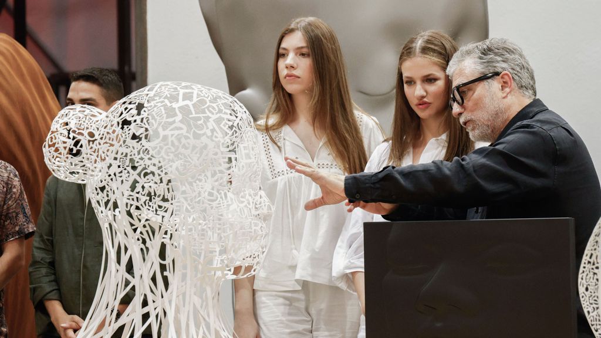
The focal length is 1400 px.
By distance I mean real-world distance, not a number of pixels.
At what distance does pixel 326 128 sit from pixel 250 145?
1.46 meters

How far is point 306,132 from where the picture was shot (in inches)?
194

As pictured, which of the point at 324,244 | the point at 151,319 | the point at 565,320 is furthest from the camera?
the point at 324,244

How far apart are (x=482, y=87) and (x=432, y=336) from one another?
3.91 feet

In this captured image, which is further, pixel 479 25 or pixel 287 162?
pixel 479 25

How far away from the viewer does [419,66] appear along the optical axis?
445cm

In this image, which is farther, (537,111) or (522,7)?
(522,7)

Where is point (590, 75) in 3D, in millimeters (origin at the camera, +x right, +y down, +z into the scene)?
(1178, -381, 5691)

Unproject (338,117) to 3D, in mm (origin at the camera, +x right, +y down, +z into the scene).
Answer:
(133, -180, 4910)

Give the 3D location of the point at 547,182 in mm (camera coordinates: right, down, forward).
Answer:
(590, 33, 3348)

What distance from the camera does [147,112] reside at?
10.6 ft

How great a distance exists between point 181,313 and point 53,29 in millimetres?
3392

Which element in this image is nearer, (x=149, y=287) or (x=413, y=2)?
(x=149, y=287)

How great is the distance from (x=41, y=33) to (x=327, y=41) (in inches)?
72.9

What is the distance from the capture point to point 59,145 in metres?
3.59

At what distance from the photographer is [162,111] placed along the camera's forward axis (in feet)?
10.7

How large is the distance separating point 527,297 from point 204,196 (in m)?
0.89

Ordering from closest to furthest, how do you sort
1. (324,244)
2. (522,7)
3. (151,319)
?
(151,319) < (324,244) < (522,7)

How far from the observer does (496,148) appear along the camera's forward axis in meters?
3.34

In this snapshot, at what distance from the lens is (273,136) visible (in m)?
4.88

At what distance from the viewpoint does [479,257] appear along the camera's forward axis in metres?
2.69

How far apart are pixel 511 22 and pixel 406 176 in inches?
107

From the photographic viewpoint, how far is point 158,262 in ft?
10.7
